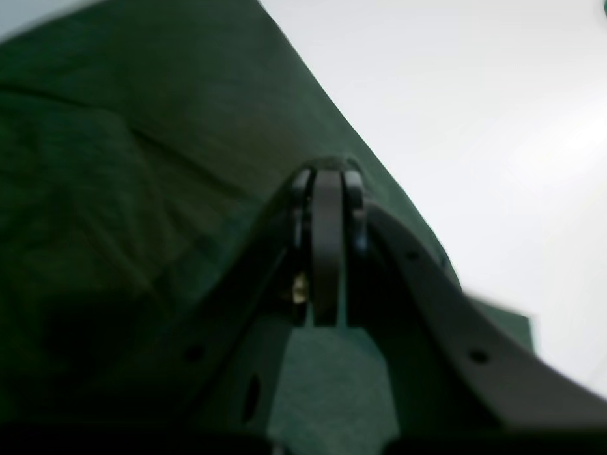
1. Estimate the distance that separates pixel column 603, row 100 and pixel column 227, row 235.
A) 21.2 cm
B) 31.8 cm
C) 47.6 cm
C)
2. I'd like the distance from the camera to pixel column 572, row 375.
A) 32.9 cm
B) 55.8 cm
A)
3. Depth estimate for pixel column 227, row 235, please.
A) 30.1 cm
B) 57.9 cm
A)
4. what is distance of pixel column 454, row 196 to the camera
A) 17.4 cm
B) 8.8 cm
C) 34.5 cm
C)
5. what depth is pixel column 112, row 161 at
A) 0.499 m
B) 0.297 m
B)
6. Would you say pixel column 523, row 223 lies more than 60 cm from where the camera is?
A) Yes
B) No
B)
